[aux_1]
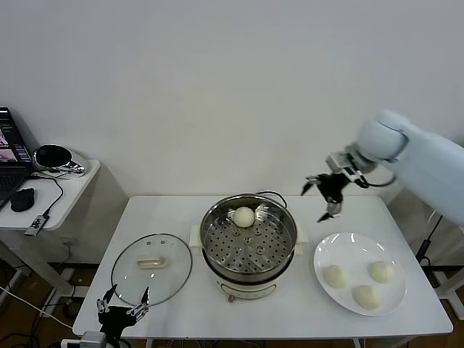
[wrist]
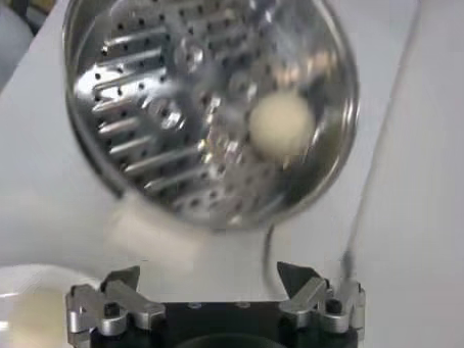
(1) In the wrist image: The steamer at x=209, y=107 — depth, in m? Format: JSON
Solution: {"value_m": 0.378}
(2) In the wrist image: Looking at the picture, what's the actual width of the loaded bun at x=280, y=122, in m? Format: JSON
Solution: {"value_m": 0.070}
